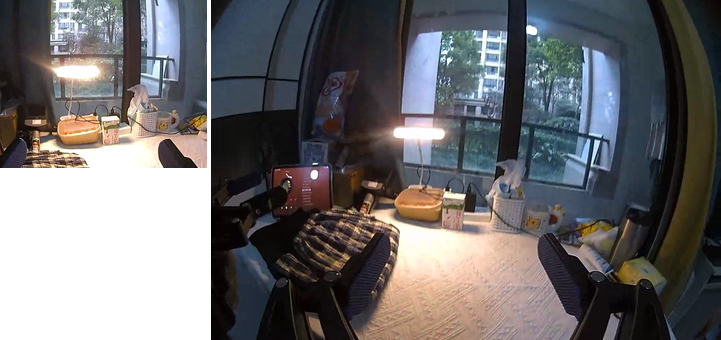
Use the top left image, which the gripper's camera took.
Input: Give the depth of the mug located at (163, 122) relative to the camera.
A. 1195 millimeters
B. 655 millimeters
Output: B
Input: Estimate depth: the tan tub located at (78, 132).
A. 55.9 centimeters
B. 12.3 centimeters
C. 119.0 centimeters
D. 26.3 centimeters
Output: A
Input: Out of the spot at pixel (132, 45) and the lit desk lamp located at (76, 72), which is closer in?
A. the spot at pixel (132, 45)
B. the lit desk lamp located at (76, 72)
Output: B
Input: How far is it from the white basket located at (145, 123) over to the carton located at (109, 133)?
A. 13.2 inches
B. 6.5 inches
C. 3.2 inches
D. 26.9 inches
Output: B
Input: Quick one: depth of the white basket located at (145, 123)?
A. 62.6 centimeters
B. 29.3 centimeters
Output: A
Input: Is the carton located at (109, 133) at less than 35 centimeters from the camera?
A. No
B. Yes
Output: A
